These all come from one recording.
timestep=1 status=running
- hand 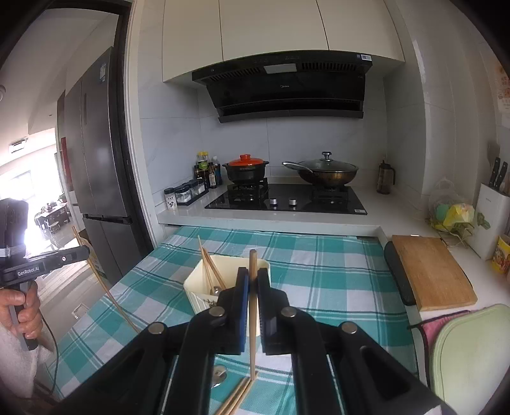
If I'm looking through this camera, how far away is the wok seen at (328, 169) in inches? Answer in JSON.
{"estimate_in": 31.6}
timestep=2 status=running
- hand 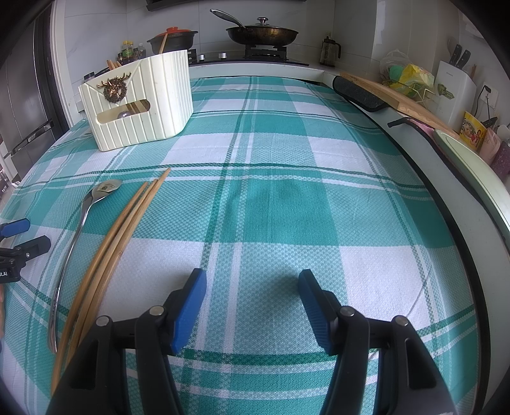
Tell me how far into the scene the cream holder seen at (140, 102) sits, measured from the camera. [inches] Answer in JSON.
{"estimate_in": 7.6}
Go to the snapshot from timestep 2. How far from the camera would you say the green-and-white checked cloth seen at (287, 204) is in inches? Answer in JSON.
{"estimate_in": 6.4}
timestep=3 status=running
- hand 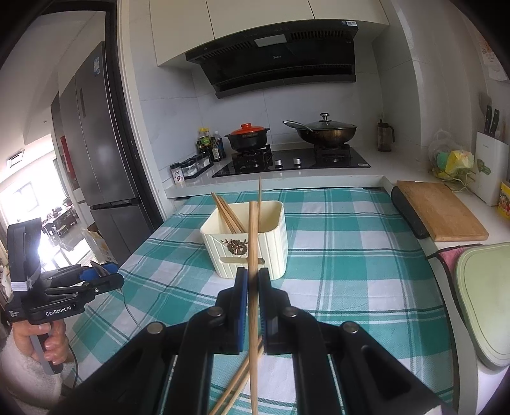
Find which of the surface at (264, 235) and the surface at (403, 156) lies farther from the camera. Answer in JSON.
{"estimate": "surface at (403, 156)"}
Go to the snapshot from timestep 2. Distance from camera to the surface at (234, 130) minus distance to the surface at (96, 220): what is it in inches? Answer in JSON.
{"estimate_in": 4.1}
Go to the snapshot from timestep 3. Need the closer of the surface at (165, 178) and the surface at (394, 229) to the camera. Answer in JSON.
{"estimate": "surface at (394, 229)"}
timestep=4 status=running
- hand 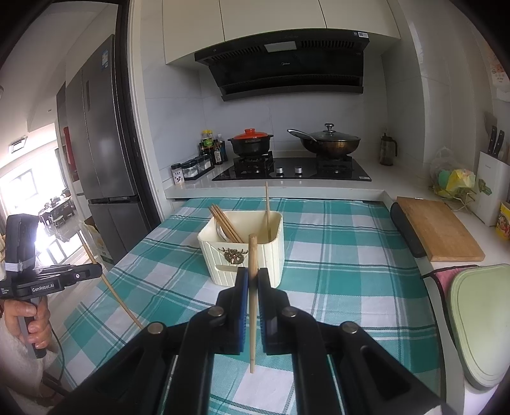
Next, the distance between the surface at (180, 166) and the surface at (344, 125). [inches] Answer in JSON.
{"estimate_in": 39.9}
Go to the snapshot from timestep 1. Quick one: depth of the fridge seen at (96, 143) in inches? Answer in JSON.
{"estimate_in": 32.4}
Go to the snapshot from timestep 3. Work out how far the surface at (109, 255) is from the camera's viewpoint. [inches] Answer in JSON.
{"estimate_in": 65.6}
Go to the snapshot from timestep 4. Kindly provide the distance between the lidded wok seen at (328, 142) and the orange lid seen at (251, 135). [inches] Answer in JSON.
{"estimate_in": 15.6}
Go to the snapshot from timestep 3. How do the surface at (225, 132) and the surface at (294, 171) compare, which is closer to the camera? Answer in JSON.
{"estimate": "surface at (294, 171)"}
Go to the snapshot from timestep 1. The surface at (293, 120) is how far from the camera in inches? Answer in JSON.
{"estimate_in": 42.8}
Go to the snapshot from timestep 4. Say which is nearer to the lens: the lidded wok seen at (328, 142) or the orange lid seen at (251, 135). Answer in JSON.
{"estimate": "lidded wok"}
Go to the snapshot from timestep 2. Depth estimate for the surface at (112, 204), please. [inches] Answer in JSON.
{"estimate_in": 6.5}
